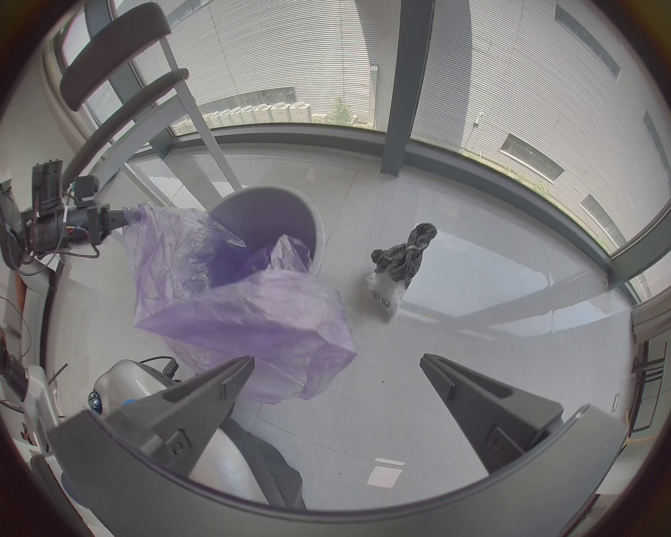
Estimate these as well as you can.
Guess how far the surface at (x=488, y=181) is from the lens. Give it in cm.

49.1

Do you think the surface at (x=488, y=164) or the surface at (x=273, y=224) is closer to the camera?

surface at (x=273, y=224)

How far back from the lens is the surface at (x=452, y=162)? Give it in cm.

51.8

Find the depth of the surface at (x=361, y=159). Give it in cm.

61.1

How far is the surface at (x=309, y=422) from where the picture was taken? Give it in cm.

32.7

